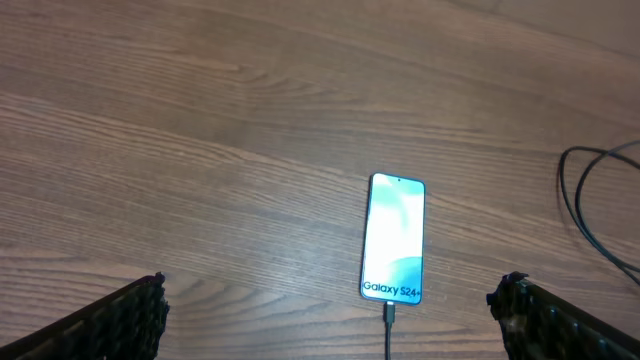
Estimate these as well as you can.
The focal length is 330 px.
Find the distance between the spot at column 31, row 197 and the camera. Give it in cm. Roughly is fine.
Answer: 35 cm
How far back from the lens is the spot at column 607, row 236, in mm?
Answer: 475 mm
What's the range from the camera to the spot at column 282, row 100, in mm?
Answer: 445 mm
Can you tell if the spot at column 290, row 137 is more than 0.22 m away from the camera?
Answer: Yes
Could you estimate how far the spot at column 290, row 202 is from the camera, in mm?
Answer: 401 mm
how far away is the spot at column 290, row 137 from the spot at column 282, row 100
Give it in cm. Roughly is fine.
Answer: 6 cm
